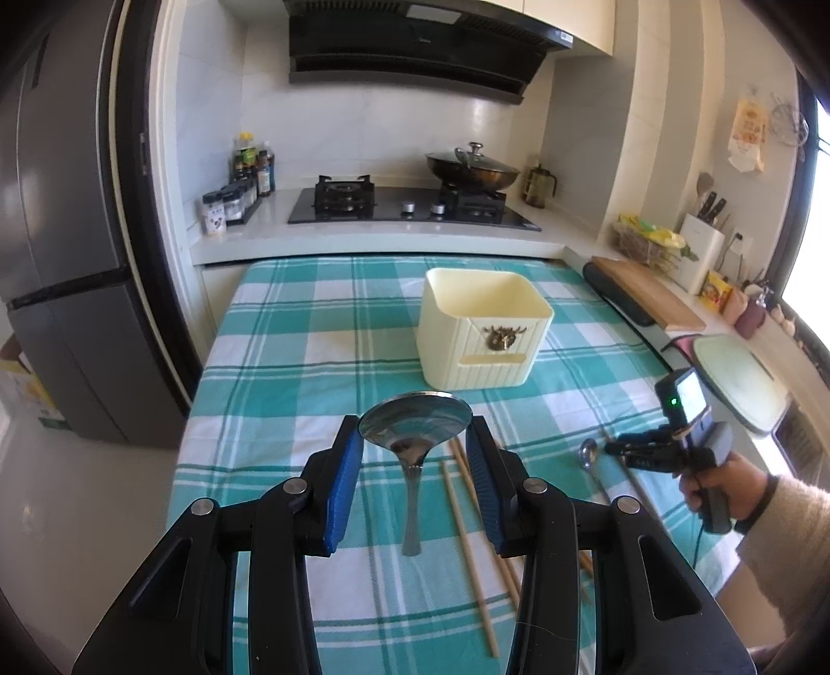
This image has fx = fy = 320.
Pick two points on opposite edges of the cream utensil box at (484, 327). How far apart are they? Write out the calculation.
Actual span ~ 17.8 cm
Opposite edges: (481, 388), (488, 270)
Span in the image = sqrt((488 - 481)**2 + (388 - 270)**2) = 118 px
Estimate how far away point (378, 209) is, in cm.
87.8
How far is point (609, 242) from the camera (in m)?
0.956
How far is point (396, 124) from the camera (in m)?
1.024
